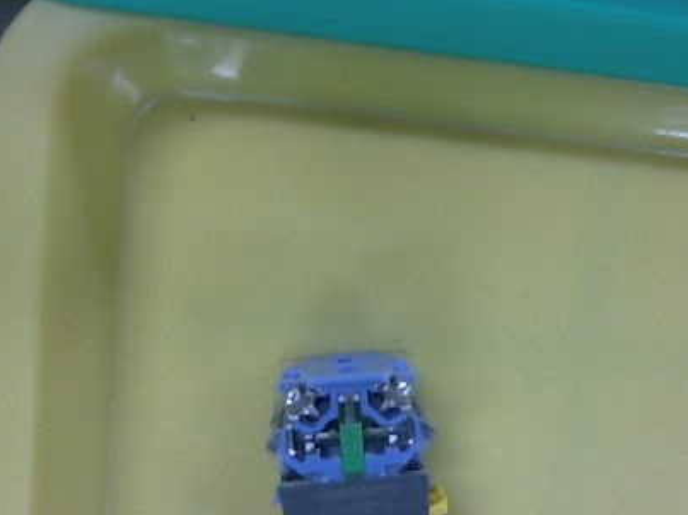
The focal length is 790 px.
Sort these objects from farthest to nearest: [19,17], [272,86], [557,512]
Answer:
[557,512]
[272,86]
[19,17]

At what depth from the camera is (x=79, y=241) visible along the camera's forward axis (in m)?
0.18

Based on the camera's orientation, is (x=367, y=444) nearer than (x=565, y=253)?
Yes

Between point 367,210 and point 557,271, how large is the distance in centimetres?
5.2

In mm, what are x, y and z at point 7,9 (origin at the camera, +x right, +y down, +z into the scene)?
(-77, -57, 192)

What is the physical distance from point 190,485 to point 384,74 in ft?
0.37

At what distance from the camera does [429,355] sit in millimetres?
204

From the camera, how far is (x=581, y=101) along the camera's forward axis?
18.6cm

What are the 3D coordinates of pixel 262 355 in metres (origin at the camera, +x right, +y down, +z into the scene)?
(-0.021, 0.025, 0.202)

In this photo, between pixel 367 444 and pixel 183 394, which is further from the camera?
pixel 183 394

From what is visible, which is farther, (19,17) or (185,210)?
(185,210)

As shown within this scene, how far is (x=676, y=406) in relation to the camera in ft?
0.69

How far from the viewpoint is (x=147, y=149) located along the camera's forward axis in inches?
7.60

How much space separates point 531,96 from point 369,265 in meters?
0.06

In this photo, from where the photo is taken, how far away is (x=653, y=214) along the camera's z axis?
20.2cm

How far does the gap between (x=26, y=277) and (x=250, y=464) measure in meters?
0.07

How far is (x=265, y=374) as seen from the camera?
0.20 meters

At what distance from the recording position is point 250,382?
0.20 meters

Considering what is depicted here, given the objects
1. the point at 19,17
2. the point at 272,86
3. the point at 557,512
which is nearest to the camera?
the point at 19,17

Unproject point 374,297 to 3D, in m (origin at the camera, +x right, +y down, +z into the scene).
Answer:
(0.008, 0.010, 0.202)

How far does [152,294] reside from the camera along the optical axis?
199 mm

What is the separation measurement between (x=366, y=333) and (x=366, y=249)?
0.071 ft

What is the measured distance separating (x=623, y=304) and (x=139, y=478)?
0.438ft
